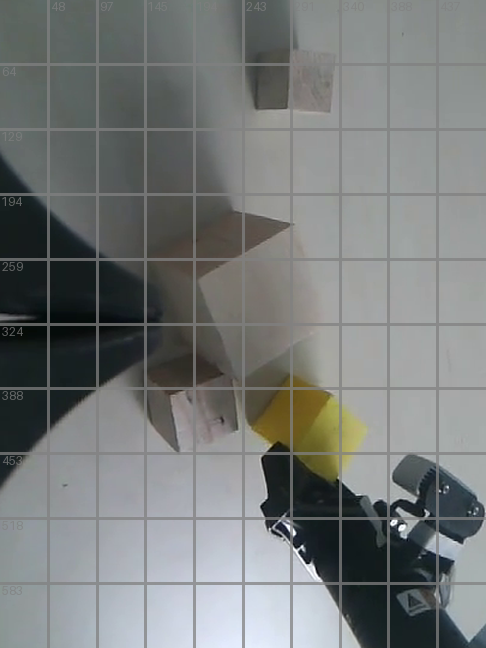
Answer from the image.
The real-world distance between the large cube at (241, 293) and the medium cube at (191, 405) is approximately 9.3 centimetres.
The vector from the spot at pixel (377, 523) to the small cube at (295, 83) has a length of 30.4 centimetres.
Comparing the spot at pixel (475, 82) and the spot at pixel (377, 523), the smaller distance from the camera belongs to the spot at pixel (377, 523).
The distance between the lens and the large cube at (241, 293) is 37.6 centimetres.
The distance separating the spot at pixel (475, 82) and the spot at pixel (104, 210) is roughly 37.7 centimetres.
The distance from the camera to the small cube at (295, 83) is 40.1 centimetres.
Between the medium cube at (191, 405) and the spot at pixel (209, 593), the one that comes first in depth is the medium cube at (191, 405).
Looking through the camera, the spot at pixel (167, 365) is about 44.7 centimetres away.
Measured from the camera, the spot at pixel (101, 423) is 43.7 centimetres away.
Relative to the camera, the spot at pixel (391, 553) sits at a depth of 38.2 centimetres.
